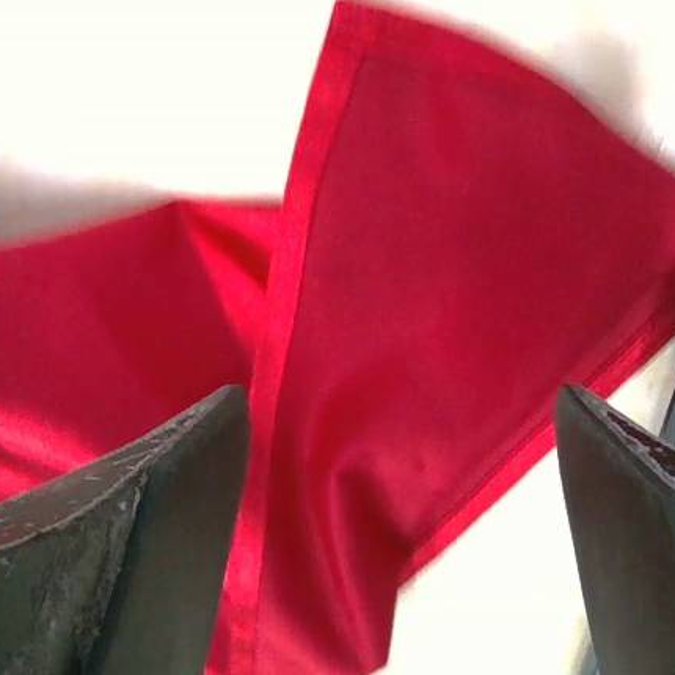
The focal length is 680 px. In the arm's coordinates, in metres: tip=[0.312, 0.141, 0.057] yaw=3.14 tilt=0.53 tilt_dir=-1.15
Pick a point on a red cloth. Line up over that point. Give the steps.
Red cloth: pixel (476, 266)
Spot straight below the gripper: (436, 327)
Gap right in the picture: about 0.010 m
Gap up in the picture: about 0.018 m
Picture right, in the arm's axes = (cos(yaw), sin(yaw)) = (cos(3.14), sin(3.14)) = (-1.000, 0.002)
Picture up, in the arm's axes = (-sin(yaw), cos(yaw)) = (-0.002, -1.000)
Move = gap right * picture right + gap up * picture up = 0.010 * (-1.000, 0.002) + 0.018 * (-0.002, -1.000) = (-0.010, -0.018) m
Target = tip + move = (0.312, 0.141) + (-0.010, -0.018) = (0.302, 0.123) m
Distance to move = sqrt((-0.010)^2 + (-0.018)^2) = 0.021 m
Lined up to begin with (within 0.02 m)? 0.021 >= 0.02, so no
